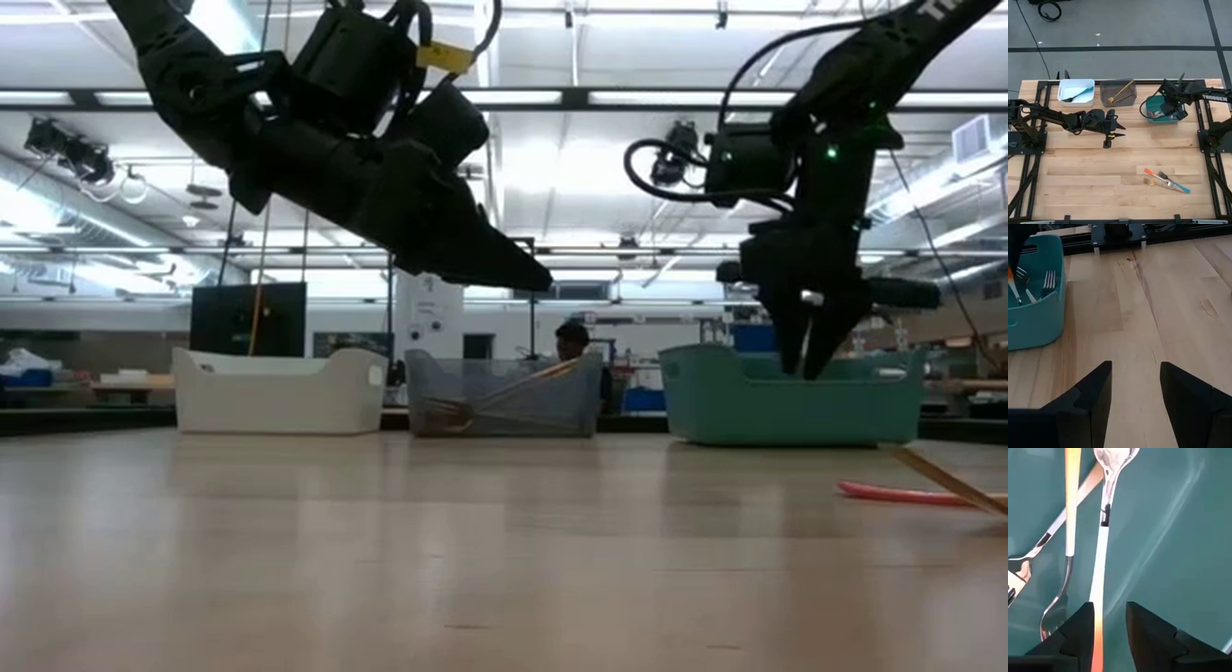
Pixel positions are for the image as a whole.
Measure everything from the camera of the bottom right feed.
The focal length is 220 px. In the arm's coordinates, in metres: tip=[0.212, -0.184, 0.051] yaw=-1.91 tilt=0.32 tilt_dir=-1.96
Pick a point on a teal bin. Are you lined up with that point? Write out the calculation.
Teal bin: pixel (1162, 536)
Spot straight below the gripper: (1085, 573)
Gap right in the picture ≈ 0.057 m
Gap up in the picture ≈ 0.022 m
Picture right, in the arm's axes = (cos(yaw), sin(yaw)) = (cos(-1.91), sin(-1.91)) = (-0.333, -0.943)
Picture up, in the arm's axes = (-sin(yaw), cos(yaw)) = (0.943, -0.333)
Move = gap right · picture right + gap up · picture up = 0.057 · (-0.333, -0.943) + 0.022 · (0.943, -0.333) = (0.002, -0.061) m
New position = tip + move = (0.212, -0.184) + (0.002, -0.061) = (0.214, -0.245) m
Distance to move = √(0.002² + (-0.061)²) = 0.061 m
Lined up (within 0.02 m)? 0.061 ≥ 0.02, so no
